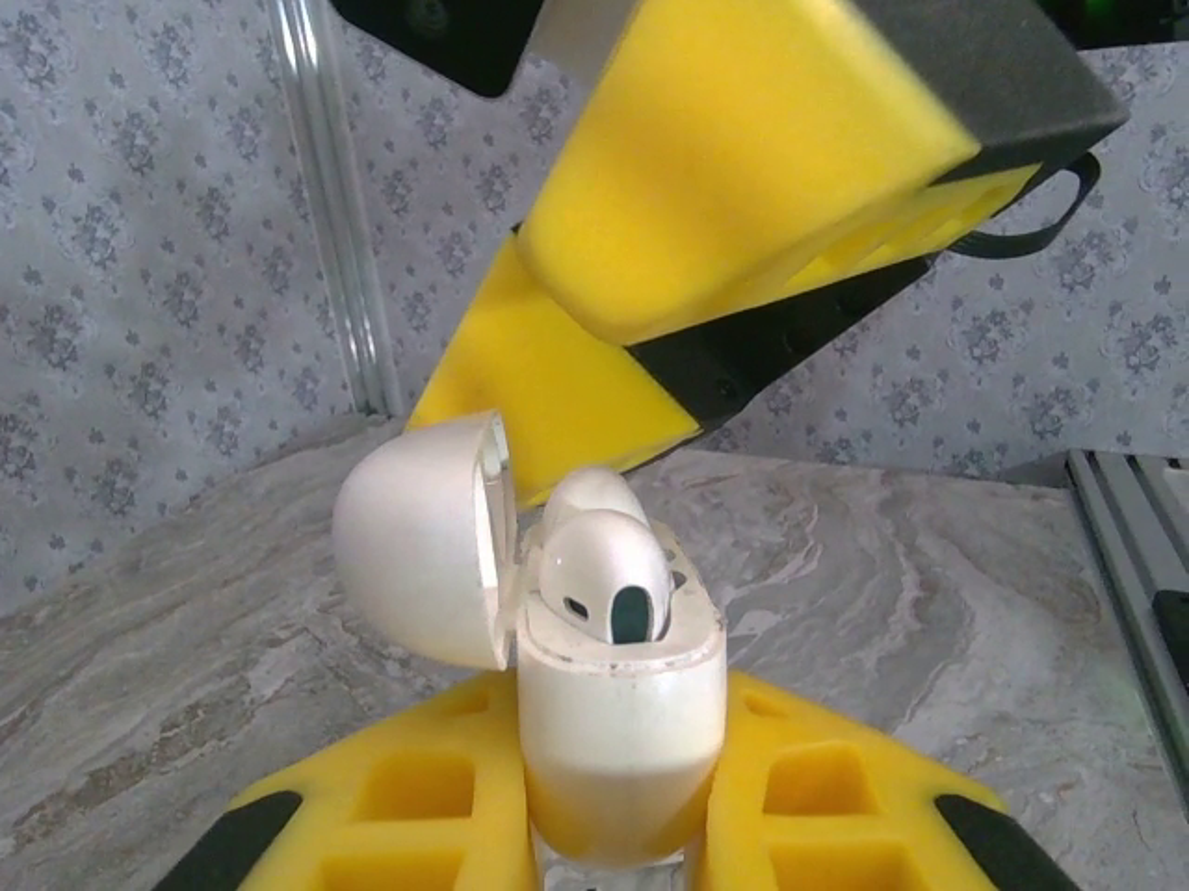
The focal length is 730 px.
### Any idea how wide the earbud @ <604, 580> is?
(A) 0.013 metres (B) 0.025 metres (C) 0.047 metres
A

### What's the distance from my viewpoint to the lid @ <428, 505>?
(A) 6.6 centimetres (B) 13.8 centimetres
A

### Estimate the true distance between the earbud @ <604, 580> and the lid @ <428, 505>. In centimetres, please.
1.7 centimetres

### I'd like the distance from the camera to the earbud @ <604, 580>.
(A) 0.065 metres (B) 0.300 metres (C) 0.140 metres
A

